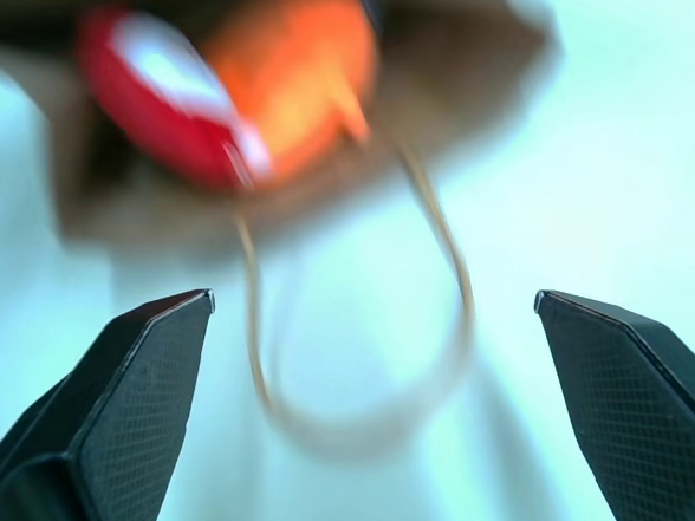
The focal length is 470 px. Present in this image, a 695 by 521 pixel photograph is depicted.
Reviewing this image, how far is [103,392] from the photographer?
60 millimetres

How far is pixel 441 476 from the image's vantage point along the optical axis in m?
0.132

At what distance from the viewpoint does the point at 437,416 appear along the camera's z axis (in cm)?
14.1

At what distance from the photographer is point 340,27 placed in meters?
0.195

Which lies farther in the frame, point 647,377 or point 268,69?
point 268,69

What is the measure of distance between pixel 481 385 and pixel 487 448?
0.018 m

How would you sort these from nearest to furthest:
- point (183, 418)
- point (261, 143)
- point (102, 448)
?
point (102, 448) → point (183, 418) → point (261, 143)

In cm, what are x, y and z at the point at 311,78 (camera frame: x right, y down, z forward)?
(-1.5, -7.5, 19.1)

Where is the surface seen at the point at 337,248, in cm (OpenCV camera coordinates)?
(-0.4, -0.5, 19.1)

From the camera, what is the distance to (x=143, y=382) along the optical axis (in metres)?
0.069

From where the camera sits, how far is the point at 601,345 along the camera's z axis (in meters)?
0.079

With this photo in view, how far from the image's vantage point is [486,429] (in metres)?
0.134

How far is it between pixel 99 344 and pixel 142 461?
19mm

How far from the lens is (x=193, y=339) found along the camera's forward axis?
0.300 ft

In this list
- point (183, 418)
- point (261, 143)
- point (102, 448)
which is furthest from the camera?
point (261, 143)

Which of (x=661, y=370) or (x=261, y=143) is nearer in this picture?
(x=661, y=370)

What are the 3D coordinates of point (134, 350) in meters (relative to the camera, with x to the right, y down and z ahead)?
(-0.031, 0.013, 0.067)

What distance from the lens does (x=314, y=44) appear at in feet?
0.631

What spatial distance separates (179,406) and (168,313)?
0.018 meters

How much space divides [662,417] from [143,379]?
2.92 inches

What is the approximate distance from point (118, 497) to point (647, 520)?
75 mm

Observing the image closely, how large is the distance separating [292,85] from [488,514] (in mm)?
165
